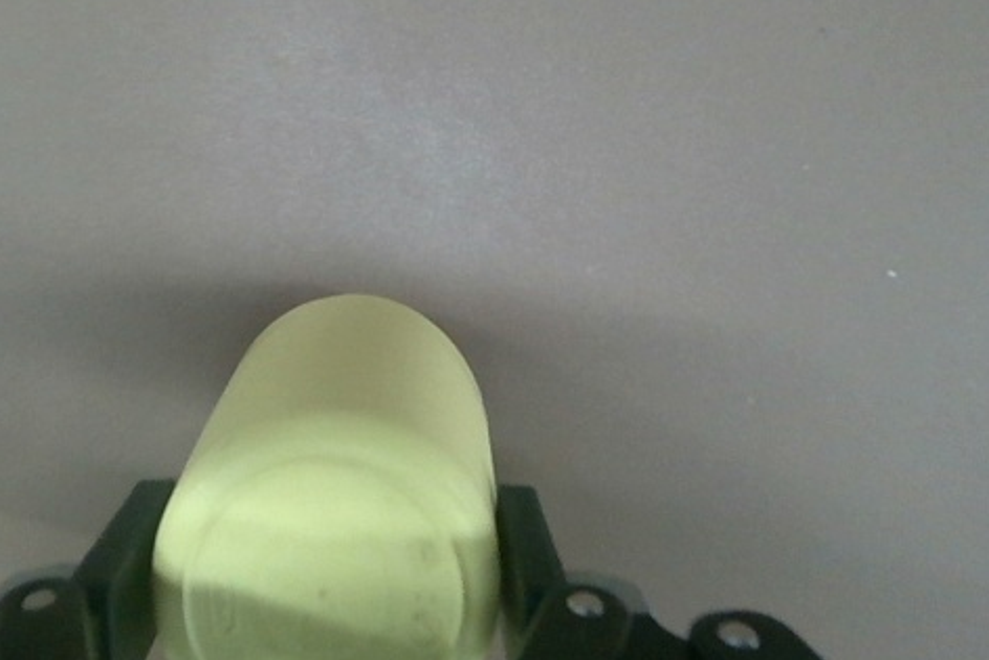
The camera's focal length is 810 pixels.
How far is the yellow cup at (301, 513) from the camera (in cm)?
13.3
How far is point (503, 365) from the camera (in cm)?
22.3
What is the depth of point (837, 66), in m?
0.22
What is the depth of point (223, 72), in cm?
22.3
